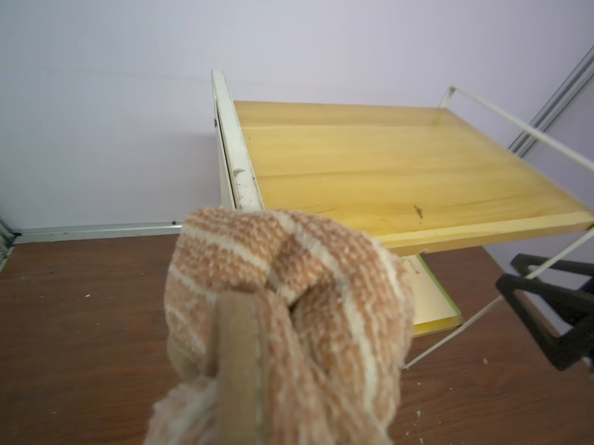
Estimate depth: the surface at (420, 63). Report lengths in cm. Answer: 50cm
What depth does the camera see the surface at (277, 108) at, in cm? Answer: 25cm
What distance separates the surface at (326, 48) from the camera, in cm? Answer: 43cm
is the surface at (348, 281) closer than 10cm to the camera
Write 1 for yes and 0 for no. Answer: 1
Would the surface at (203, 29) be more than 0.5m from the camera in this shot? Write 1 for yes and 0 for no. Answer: 0
